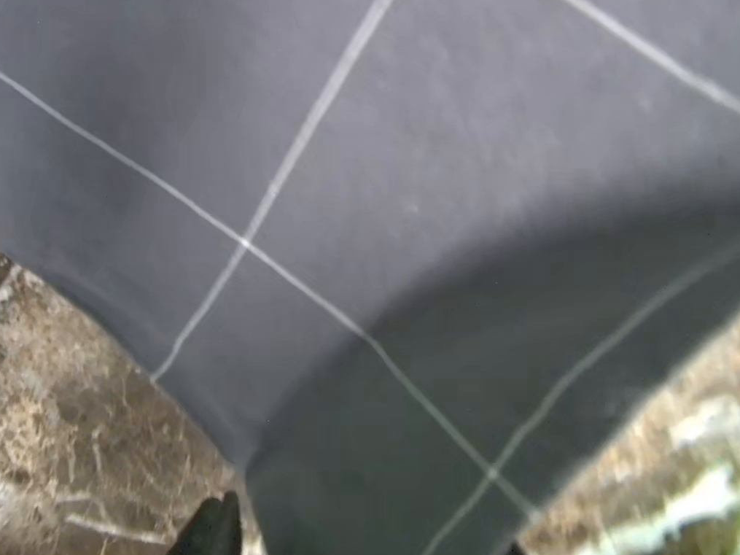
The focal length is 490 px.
From the wrist camera's point of view, how high or low is the cloth located at x=410, y=108 relative to the gripper's aim?
=> up: 6.6 centimetres
Does reaching the cloth located at x=410, y=108 mean moving the hand left or right?
=> right
Is the gripper going to be short of the cloth located at x=410, y=108 even after moving 8 centimetres in the direction it points? (yes/no)
=> no
